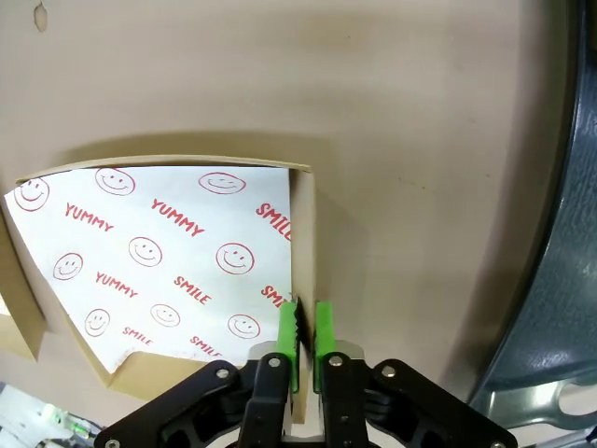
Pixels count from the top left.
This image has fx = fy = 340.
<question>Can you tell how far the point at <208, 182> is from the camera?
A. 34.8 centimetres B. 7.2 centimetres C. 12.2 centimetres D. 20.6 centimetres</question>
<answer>C</answer>
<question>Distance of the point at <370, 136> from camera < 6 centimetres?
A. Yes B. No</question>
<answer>B</answer>
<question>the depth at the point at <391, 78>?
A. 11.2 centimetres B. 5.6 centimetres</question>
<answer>A</answer>
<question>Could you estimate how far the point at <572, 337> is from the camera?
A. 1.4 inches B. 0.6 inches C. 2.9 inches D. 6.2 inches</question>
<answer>D</answer>
